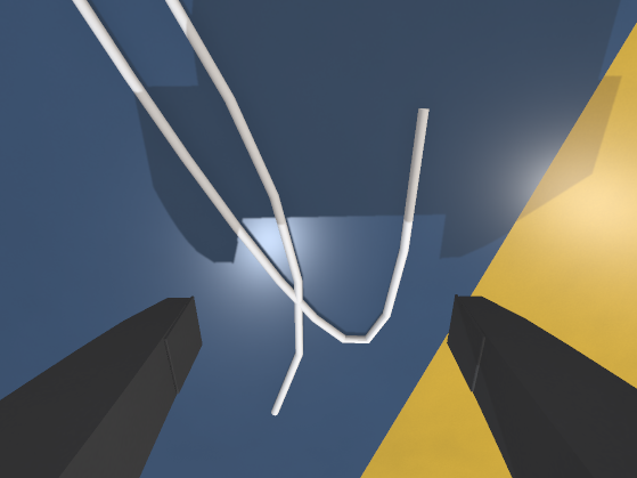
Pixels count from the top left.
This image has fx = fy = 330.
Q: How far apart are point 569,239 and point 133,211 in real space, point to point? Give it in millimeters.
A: 162 mm.
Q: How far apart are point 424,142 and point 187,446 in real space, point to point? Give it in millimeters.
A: 177 mm.
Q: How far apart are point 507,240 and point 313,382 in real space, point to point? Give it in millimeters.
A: 102 mm.
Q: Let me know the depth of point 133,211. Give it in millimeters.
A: 119 mm.
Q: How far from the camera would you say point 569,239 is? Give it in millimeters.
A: 127 mm.
